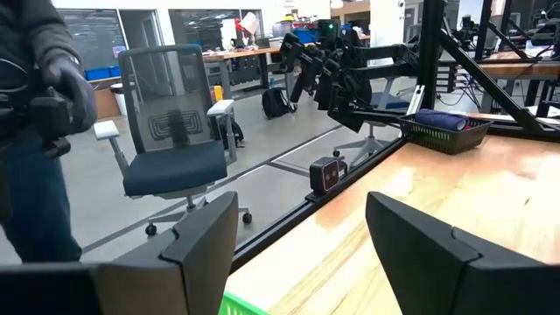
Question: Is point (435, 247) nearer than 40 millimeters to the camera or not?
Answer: No

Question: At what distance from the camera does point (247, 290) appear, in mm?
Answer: 306 millimeters

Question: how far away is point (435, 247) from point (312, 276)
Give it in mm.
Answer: 271 millimeters

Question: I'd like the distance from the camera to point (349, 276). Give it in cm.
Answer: 30.9 centimeters

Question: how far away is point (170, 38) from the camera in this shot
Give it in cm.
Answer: 450.3 centimeters

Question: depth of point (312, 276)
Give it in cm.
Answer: 31.4 centimeters

